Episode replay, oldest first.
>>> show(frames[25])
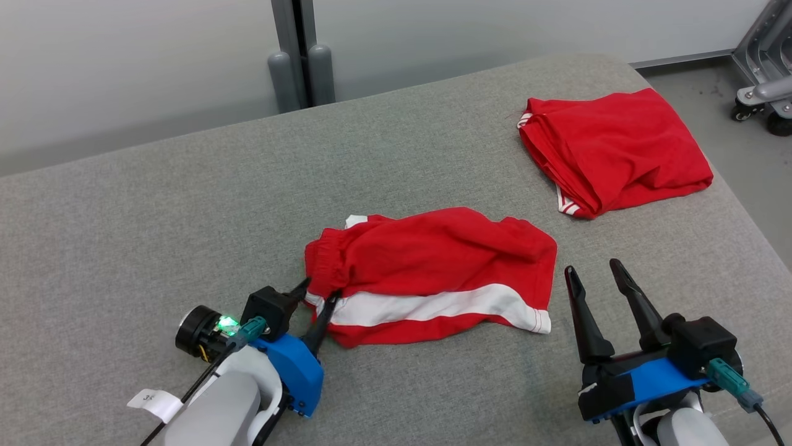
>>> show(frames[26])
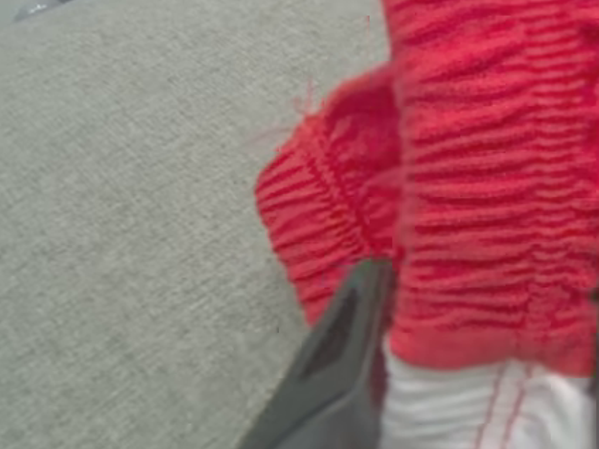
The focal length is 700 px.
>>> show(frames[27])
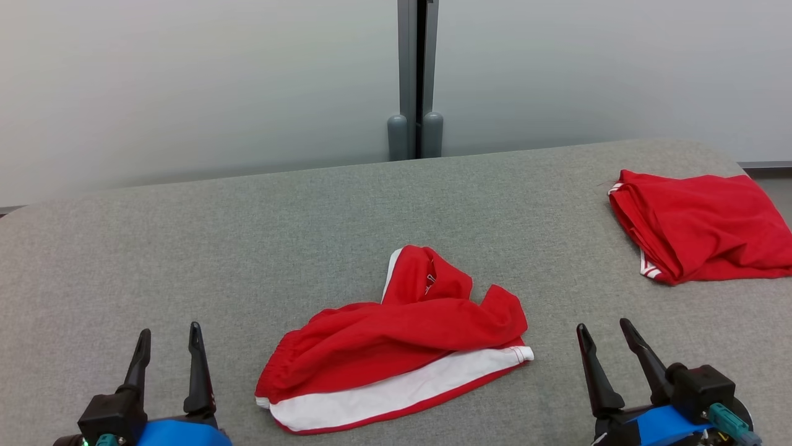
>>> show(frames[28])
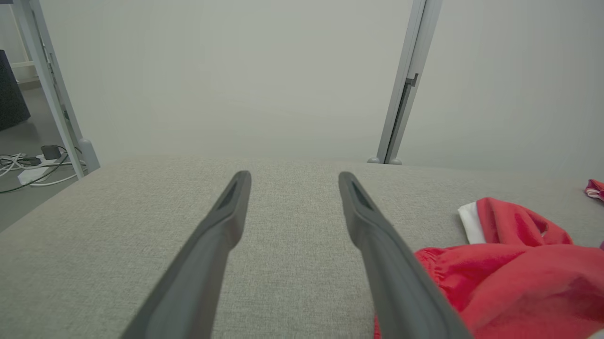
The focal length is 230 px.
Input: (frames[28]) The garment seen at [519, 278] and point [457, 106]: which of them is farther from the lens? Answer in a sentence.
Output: It's point [457, 106].
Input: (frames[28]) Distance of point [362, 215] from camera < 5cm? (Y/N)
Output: N
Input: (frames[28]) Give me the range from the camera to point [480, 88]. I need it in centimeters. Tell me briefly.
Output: Roughly 64.6cm.
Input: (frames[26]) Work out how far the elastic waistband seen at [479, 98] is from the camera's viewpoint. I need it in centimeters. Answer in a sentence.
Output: The camera is 8.0cm from the elastic waistband seen at [479, 98].
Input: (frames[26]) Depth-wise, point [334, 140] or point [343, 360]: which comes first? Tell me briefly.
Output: Point [343, 360], it seems.
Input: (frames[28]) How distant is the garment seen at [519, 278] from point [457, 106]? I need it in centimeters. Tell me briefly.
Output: Around 66.9cm.
